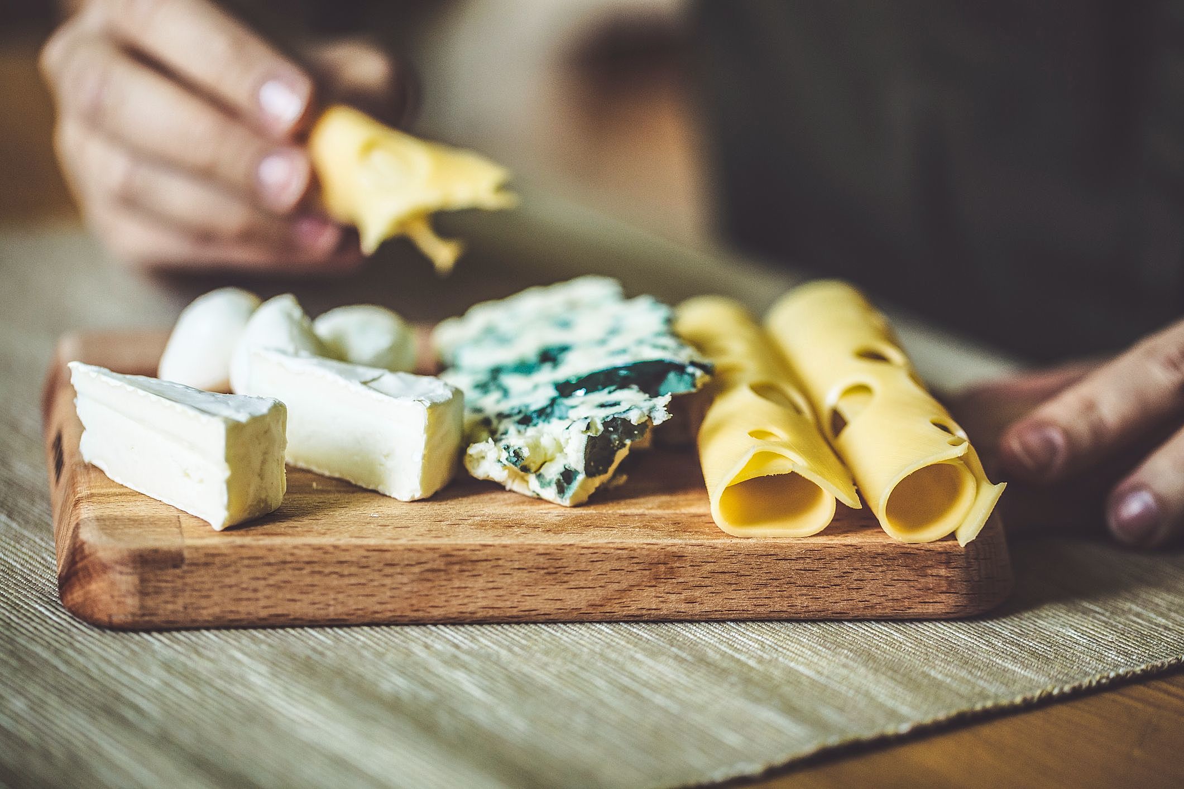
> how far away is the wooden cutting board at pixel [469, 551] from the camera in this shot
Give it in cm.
35.8 centimeters
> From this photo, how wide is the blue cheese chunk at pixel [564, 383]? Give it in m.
0.063 meters
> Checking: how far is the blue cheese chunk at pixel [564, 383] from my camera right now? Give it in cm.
40.3 centimeters
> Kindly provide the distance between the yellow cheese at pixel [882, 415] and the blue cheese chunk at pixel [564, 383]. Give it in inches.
3.4 inches
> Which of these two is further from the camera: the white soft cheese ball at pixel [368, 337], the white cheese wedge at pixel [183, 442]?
The white soft cheese ball
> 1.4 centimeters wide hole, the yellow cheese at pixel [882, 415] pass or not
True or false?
False
